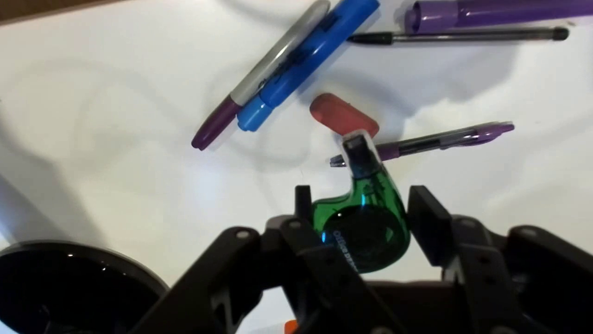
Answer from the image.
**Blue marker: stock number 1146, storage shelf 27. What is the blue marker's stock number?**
1146

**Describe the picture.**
A black robot gripper is at a shiny green object over a white surface with pens, markers and a reddish eraser-like piece scattered around.

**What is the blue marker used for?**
Writing or highlighting

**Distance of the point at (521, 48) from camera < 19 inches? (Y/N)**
Y.

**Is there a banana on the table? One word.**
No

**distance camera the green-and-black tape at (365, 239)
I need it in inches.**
6

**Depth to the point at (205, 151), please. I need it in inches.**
10

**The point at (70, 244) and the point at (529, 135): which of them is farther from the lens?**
point at (70, 244)

